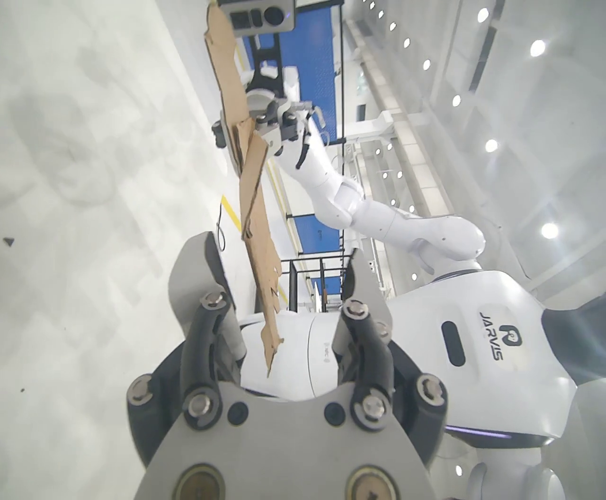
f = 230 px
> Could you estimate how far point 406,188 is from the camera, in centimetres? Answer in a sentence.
From where the picture was taken, point 406,188 is about 582 centimetres away.
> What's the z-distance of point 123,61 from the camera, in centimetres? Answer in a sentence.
The camera is separated from point 123,61 by 28 centimetres.
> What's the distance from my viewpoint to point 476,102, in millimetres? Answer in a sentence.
The range from the camera to point 476,102 is 3971 millimetres.
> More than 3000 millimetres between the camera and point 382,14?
yep
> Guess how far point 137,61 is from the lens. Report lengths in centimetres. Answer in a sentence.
Point 137,61 is at a depth of 31 centimetres.
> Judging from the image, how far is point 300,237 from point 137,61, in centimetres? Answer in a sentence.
Point 300,237 and point 137,61 sit about 447 centimetres from each other.
